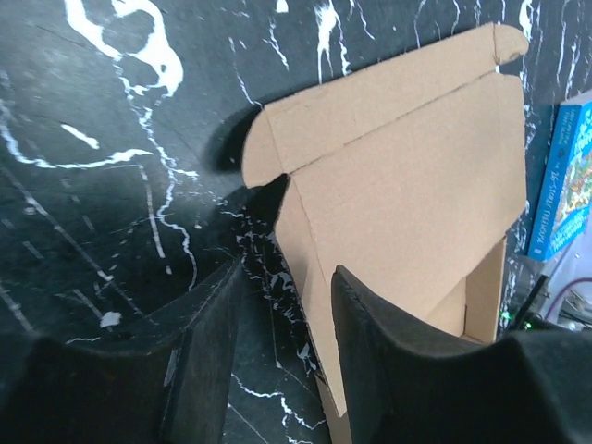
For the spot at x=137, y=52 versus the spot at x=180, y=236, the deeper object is the spot at x=180, y=236.
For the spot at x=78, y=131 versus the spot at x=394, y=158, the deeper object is the spot at x=394, y=158.
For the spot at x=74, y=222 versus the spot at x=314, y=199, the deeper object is the spot at x=314, y=199.
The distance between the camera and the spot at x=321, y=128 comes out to 16 cm.
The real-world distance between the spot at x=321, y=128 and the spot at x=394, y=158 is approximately 5 cm.
